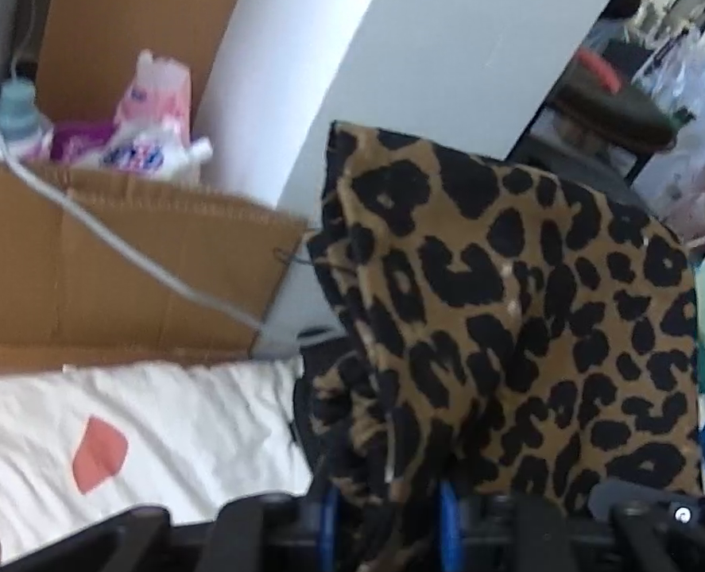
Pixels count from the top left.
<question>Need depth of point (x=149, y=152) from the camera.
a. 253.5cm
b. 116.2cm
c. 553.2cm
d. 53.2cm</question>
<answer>d</answer>
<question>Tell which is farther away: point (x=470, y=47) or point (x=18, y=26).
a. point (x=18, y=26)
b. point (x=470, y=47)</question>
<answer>a</answer>
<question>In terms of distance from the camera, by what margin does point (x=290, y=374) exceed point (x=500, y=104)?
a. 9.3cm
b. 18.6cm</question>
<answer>a</answer>
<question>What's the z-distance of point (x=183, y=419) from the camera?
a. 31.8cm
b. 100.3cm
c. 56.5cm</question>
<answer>c</answer>
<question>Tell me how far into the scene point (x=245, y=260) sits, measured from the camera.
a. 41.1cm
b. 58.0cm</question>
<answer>b</answer>
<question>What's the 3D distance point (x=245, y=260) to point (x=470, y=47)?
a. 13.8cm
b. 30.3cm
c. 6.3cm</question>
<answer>b</answer>
